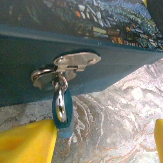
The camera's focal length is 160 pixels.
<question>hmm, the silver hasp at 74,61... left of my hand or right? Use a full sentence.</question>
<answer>To reach the silver hasp at 74,61, the hand has to go left.</answer>
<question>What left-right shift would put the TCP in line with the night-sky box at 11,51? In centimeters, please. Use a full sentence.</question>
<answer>To be in line with the night-sky box at 11,51, the fingertips should slide 2.9 cm left.</answer>
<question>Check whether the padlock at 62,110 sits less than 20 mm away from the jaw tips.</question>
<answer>No</answer>
